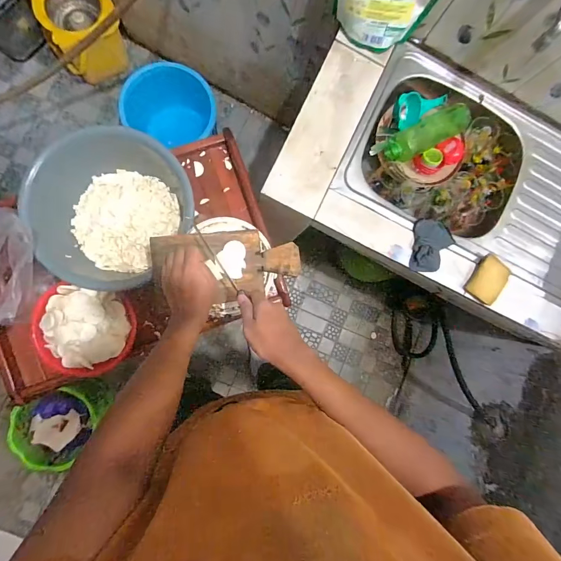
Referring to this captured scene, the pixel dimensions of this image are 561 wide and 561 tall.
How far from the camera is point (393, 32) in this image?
0.732m

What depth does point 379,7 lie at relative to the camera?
67.9 cm

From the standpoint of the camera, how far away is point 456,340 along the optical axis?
1.107 metres

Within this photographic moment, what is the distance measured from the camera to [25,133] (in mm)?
1345

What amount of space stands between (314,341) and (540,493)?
82.4 centimetres

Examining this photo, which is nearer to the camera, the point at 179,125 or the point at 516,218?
the point at 516,218

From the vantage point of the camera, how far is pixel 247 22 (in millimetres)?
1012

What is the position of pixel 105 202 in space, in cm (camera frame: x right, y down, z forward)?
(-37.0, -16.5, 71.6)

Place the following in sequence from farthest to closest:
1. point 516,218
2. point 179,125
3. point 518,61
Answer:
point 179,125 > point 516,218 > point 518,61

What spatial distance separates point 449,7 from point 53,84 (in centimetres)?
143.6

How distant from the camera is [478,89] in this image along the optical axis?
81.2 cm

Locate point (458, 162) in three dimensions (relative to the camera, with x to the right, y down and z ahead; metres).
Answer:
(0.431, -0.286, 0.823)

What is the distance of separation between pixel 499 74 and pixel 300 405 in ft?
2.852

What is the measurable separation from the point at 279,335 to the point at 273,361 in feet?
0.121

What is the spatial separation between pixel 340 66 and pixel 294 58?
0.348 metres

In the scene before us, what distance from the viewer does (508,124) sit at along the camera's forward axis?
0.813 metres

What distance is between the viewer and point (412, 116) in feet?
2.679

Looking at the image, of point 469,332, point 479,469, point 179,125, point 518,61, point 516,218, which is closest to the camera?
point 518,61

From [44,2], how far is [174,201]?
101.7cm

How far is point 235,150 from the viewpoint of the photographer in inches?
31.44

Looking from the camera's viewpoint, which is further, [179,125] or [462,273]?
[179,125]

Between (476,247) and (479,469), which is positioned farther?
(479,469)

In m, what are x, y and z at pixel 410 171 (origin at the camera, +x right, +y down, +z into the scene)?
(0.319, -0.268, 0.833)
